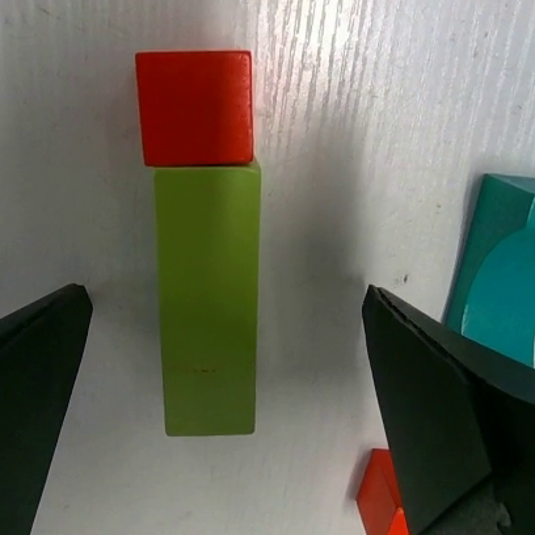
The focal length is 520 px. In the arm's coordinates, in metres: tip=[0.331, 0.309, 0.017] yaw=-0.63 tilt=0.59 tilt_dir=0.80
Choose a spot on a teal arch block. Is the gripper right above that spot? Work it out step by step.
Teal arch block: at (533, 224)
Spot straight below the gripper: (225, 299)
Error right in the picture ~ 0.077 m
Error up in the picture ~ 0.027 m
Picture right, in the arm's axes = (cos(yaw), sin(yaw)) = (cos(-0.63), sin(-0.63)) = (0.808, -0.589)
Picture up, in the arm's axes = (-sin(yaw), cos(yaw)) = (0.589, 0.808)
Move = error right * picture right + error up * picture up = 0.077 * (0.808, -0.589) + 0.027 * (0.589, 0.808) = (0.078, -0.024) m
Target = tip + move = (0.331, 0.309) + (0.078, -0.024) = (0.409, 0.285) m
Distance to move = sqrt(0.078**2 + (-0.024)**2) = 0.082 m
Lined up (within 0.02 m)? 0.082 >= 0.02, so no
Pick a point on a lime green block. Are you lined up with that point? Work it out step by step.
Lime green block: at (207, 205)
Spot straight below the gripper: (225, 299)
Error right in the picture ~ -0.004 m
Error up in the picture ~ 0.033 m
Picture right, in the arm's axes = (cos(yaw), sin(yaw)) = (cos(-0.63), sin(-0.63)) = (0.808, -0.589)
Picture up, in the arm's axes = (-sin(yaw), cos(yaw)) = (0.589, 0.808)
Move = error right * picture right + error up * picture up = -0.004 * (0.808, -0.589) + 0.033 * (0.589, 0.808) = (0.016, 0.029) m
Target = tip + move = (0.331, 0.309) + (0.016, 0.029) = (0.347, 0.338) m
Distance to move = sqrt(0.016**2 + 0.029**2) = 0.033 m
Lined up (within 0.02 m)? 0.033 >= 0.02, so no
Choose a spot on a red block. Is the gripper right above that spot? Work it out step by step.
Red block: at (196, 93)
Spot straight below the gripper: (225, 299)
Error right in the picture ~ -0.007 m
Error up in the picture ~ 0.058 m
Picture right, in the arm's axes = (cos(yaw), sin(yaw)) = (cos(-0.63), sin(-0.63)) = (0.808, -0.589)
Picture up, in the arm's axes = (-sin(yaw), cos(yaw)) = (0.589, 0.808)
Move = error right * picture right + error up * picture up = -0.007 * (0.808, -0.589) + 0.058 * (0.589, 0.808) = (0.029, 0.051) m
Target = tip + move = (0.331, 0.309) + (0.029, 0.051) = (0.360, 0.360) m
Distance to move = sqrt(0.029**2 + 0.051**2) = 0.059 m
Lined up (within 0.02 m)? 0.059 >= 0.02, so no
